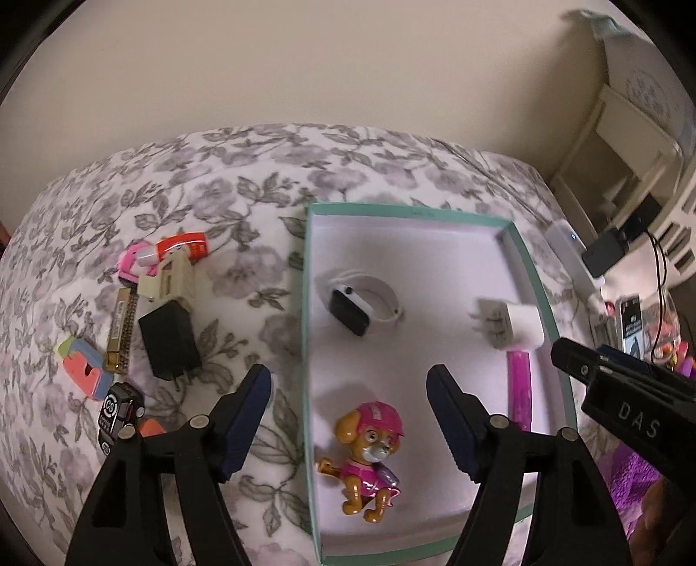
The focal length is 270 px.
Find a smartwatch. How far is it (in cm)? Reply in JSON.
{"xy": [357, 303], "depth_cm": 18.8}
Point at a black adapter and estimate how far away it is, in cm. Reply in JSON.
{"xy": [170, 338], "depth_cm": 17.1}
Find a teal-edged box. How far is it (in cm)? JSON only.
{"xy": [533, 270], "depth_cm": 23.3}
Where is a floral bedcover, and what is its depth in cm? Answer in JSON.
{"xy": [244, 209], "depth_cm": 27.1}
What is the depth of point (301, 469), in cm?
16.2
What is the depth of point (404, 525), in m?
0.143
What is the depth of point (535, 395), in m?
0.196
